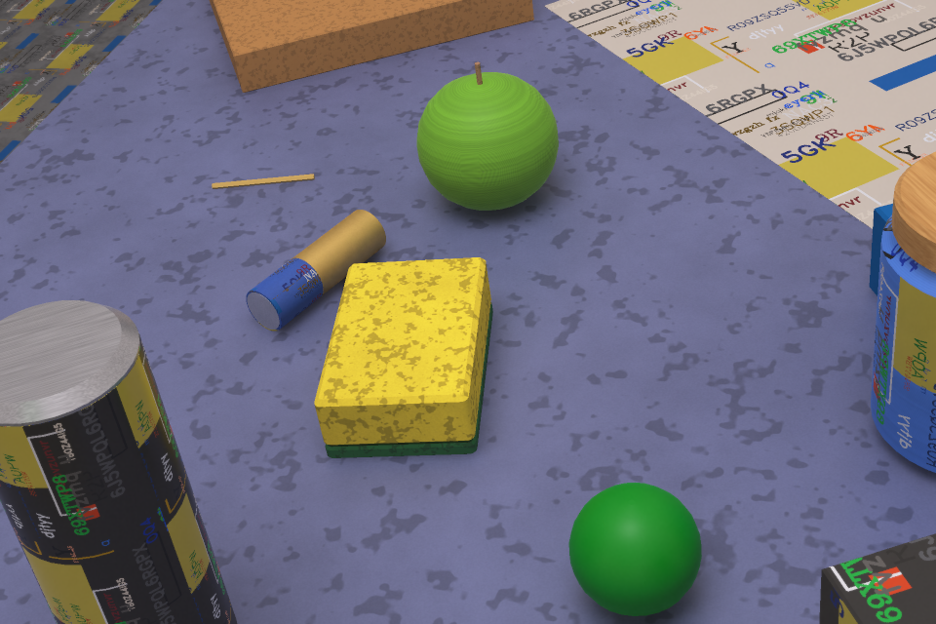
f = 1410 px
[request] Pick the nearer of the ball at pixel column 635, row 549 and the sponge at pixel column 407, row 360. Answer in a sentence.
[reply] The nearer to the camera, of the ball at pixel column 635, row 549 and the sponge at pixel column 407, row 360, is the ball.
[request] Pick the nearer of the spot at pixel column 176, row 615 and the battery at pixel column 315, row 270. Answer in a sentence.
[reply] The nearer to the camera, of the spot at pixel column 176, row 615 and the battery at pixel column 315, row 270, is the spot at pixel column 176, row 615.
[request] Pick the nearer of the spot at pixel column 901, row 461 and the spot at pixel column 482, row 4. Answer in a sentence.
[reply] The nearer to the camera, of the spot at pixel column 901, row 461 and the spot at pixel column 482, row 4, is the spot at pixel column 901, row 461.
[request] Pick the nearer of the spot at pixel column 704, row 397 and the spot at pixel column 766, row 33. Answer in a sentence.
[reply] The nearer to the camera, of the spot at pixel column 704, row 397 and the spot at pixel column 766, row 33, is the spot at pixel column 704, row 397.
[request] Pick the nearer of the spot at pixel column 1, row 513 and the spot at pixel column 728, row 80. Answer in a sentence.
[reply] The nearer to the camera, of the spot at pixel column 1, row 513 and the spot at pixel column 728, row 80, is the spot at pixel column 1, row 513.
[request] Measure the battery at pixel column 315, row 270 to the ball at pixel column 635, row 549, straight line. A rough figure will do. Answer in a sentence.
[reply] distance from the battery at pixel column 315, row 270 to the ball at pixel column 635, row 549 is roughly 231 millimetres
